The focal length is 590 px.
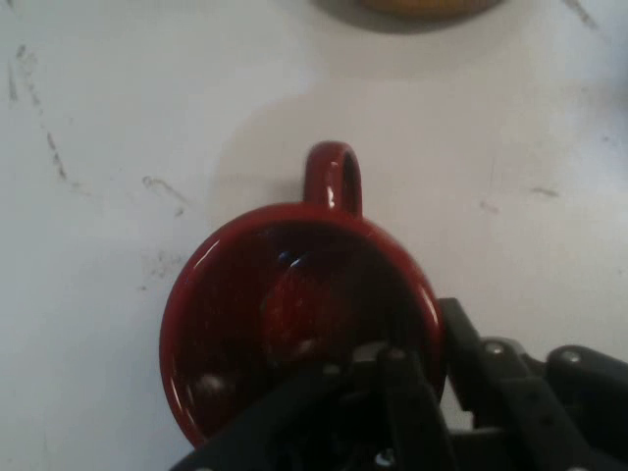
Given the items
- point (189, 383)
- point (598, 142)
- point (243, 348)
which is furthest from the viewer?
point (598, 142)

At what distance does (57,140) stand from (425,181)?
0.186m

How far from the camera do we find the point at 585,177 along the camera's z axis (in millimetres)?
255

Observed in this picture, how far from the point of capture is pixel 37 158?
0.306 meters

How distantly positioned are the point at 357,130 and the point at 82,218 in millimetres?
143

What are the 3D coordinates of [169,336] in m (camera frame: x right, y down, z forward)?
(-0.046, 0.032, 0.188)

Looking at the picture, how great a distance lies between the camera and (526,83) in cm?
26.3

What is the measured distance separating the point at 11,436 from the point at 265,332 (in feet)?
0.522

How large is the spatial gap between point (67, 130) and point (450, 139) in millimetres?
191

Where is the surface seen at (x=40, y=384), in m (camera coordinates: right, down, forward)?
(-0.135, 0.074, 0.295)

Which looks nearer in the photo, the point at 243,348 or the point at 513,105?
the point at 243,348

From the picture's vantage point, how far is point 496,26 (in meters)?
0.268

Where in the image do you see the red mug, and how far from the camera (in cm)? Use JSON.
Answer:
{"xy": [295, 305], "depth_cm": 23.3}

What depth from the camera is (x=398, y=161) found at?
27.1 centimetres

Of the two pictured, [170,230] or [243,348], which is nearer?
[243,348]

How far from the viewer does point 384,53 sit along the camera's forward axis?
0.907 feet

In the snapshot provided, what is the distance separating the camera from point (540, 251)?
25.6 cm

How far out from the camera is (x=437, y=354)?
0.165 meters
